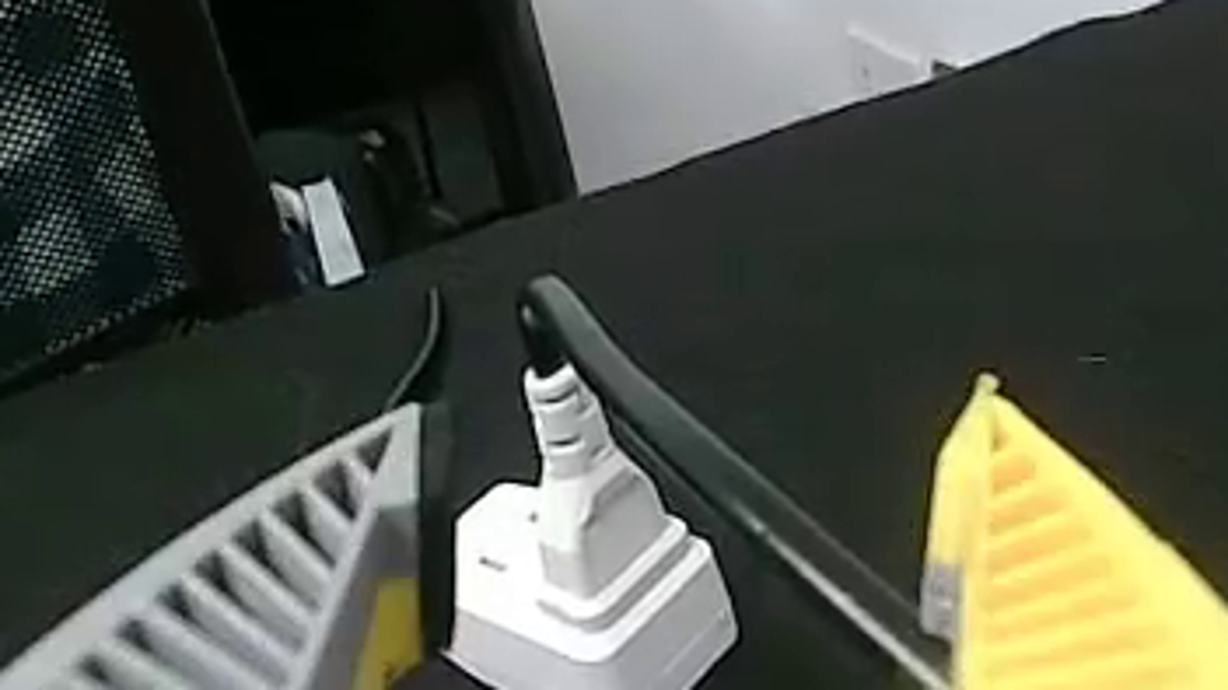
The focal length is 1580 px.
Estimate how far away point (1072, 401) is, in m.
0.284
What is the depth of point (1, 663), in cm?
29.2
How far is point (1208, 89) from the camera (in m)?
0.382
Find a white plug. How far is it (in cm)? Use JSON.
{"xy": [589, 597], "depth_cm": 22.4}
